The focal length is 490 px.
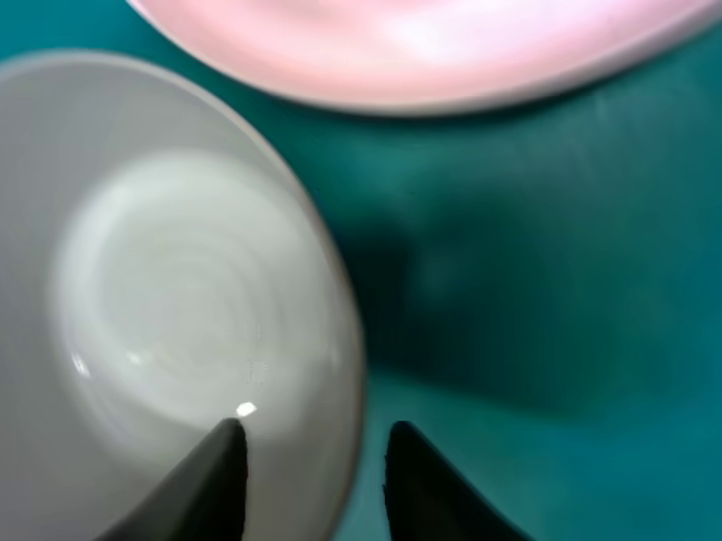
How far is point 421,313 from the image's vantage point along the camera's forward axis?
0.13 m

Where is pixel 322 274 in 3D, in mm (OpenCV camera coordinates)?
(-10, 1, 126)

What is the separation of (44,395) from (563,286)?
0.458 feet

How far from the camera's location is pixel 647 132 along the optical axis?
113mm

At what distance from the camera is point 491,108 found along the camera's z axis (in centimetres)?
11.9

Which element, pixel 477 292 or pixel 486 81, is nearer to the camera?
pixel 486 81

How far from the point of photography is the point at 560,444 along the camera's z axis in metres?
0.12

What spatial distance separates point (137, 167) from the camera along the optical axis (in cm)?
12.8

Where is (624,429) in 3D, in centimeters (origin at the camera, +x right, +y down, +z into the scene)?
(6.1, 3.7, 11.9)

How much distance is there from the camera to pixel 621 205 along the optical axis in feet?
0.38

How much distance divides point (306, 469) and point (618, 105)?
114 mm

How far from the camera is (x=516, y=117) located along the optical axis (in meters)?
0.12

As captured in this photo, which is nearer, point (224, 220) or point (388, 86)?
point (388, 86)

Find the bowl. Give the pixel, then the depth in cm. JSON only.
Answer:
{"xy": [109, 301], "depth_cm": 13.6}

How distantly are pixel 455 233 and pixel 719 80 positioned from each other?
0.06m

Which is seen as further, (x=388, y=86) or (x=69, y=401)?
(x=69, y=401)

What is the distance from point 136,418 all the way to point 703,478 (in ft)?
0.46

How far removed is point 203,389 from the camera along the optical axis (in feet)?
0.42
